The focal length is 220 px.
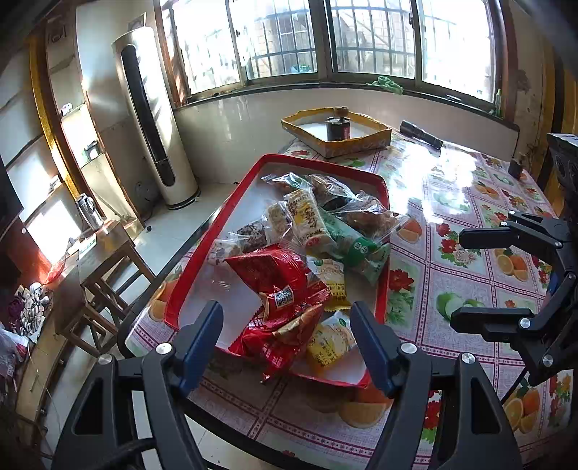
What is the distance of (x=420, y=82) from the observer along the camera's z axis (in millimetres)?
915

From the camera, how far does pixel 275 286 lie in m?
0.187

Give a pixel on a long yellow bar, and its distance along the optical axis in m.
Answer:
(307, 220), 0.256 m

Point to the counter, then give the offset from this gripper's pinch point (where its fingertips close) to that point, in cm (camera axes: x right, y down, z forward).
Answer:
(466, 203), offset (37.3, -12.1, 21.3)

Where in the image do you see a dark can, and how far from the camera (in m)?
(337, 128), 0.447 m

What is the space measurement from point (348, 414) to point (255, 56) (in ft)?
6.585

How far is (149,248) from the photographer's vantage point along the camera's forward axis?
155.1 centimetres

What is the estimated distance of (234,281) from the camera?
0.770 ft

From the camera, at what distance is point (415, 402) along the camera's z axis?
0.151 feet

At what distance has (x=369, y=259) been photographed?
217 mm

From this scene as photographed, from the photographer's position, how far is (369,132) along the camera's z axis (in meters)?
0.498

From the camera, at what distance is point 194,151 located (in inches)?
73.23

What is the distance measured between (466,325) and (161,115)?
1987 millimetres

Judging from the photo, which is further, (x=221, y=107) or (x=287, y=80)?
(x=221, y=107)

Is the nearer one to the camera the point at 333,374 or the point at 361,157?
the point at 333,374

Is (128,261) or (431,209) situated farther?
(128,261)

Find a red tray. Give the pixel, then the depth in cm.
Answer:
(202, 249), 24.2 cm

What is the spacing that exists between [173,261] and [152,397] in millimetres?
313

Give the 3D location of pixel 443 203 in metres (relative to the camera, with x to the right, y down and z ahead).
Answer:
(0.304, -0.080, 0.348)

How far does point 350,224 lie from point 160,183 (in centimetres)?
196.1

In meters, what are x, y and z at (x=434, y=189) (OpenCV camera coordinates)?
(0.308, -0.116, 0.380)
